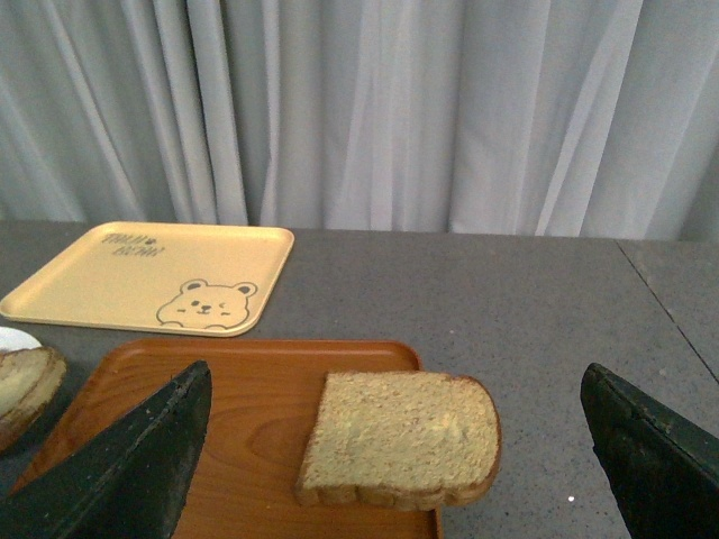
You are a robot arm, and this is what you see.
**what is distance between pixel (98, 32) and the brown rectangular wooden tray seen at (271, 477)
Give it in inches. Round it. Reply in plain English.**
About 23 inches.

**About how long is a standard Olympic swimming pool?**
An Olympic swimming pool is 50 metres long.

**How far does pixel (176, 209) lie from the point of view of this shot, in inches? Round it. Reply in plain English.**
That's 27 inches.

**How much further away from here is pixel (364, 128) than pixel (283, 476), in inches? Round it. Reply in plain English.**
My estimate is 9 inches.

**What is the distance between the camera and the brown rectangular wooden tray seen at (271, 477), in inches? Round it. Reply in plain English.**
Close to 13 inches.

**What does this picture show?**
A slice of bread lies on a brown tray on a dark grey table, with a pale yellow tray and another piece of bread nearby and a light curtain behind.

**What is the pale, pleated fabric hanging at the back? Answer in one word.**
Curtain

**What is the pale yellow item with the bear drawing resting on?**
It is resting on the dark grey table.

